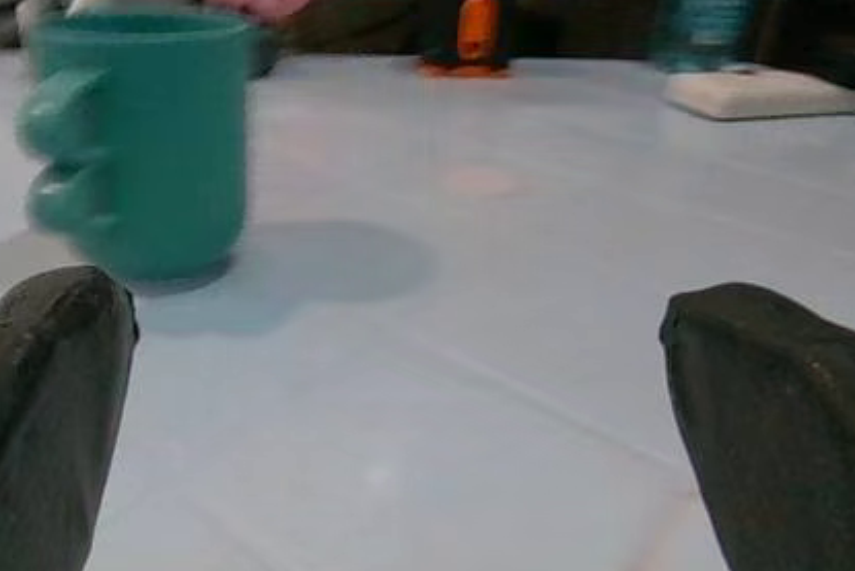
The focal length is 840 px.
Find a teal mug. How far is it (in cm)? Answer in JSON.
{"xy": [134, 110], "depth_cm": 28.0}
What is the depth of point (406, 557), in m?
0.204
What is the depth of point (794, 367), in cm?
7.5
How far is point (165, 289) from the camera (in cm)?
32.4
